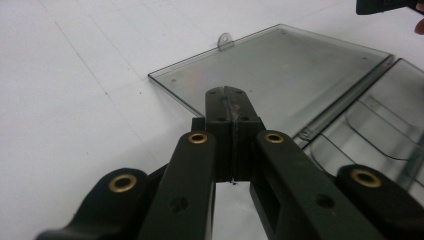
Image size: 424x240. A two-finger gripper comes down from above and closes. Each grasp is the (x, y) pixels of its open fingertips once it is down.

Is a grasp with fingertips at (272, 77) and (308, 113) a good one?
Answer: No

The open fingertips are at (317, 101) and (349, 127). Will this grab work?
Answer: Yes

